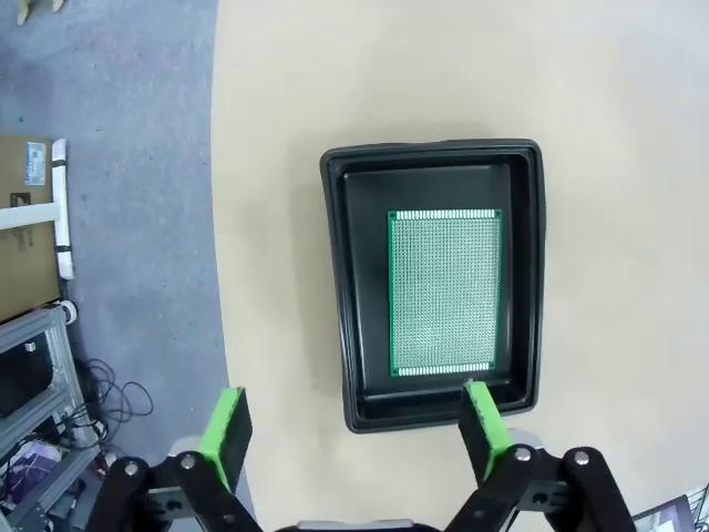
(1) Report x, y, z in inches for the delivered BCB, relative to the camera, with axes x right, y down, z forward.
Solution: (2.5, 0.6, 10.7)
